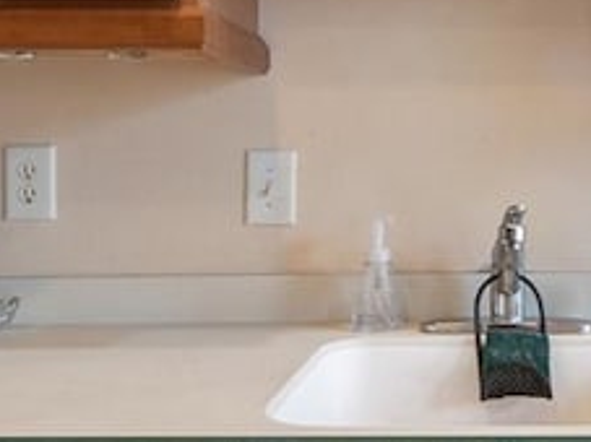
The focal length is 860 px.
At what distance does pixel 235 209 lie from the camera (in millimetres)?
1480

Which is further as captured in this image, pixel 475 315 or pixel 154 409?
pixel 475 315

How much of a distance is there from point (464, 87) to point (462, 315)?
0.38 m

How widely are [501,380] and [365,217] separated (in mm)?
350

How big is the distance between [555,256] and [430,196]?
0.23 metres

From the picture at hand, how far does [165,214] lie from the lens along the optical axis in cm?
150

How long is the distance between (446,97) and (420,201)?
0.58ft

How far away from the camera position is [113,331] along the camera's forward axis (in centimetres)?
147

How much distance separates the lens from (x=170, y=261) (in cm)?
151

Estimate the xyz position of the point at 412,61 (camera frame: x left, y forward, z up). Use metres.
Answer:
(-0.19, 1.39, 0.26)

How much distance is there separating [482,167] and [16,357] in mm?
718

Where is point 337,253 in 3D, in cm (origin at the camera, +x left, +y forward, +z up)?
(-7, 145, -5)

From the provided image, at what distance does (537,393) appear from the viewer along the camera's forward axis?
49.7 inches

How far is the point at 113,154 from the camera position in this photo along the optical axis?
1.51 meters

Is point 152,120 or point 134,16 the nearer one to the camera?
point 134,16

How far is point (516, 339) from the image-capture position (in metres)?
1.26

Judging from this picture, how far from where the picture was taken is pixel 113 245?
153 centimetres

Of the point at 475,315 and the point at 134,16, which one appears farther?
the point at 475,315

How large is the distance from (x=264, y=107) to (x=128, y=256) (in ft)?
1.07

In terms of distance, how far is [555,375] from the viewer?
1271 mm

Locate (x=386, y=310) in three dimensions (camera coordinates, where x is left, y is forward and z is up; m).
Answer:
(-0.15, 1.39, -0.14)
